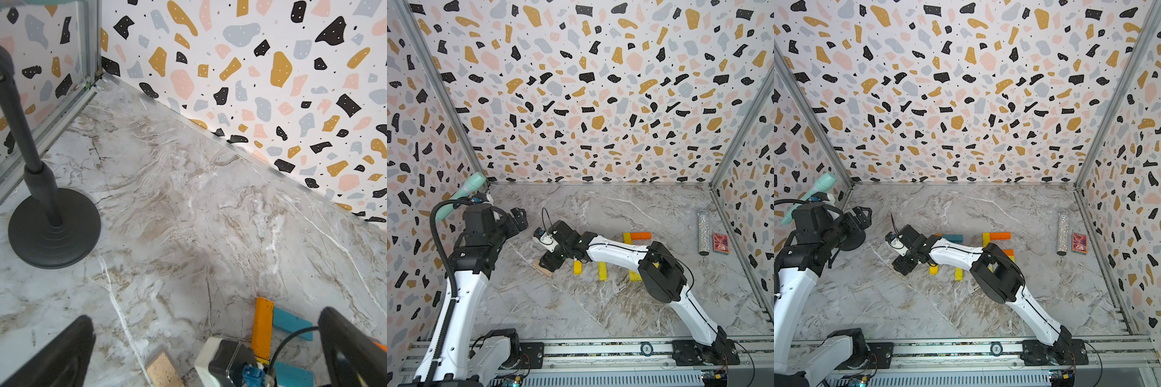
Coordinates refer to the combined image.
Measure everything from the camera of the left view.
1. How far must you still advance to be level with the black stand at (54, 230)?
19.3 centimetres
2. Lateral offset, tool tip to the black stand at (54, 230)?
left: 20.1 centimetres
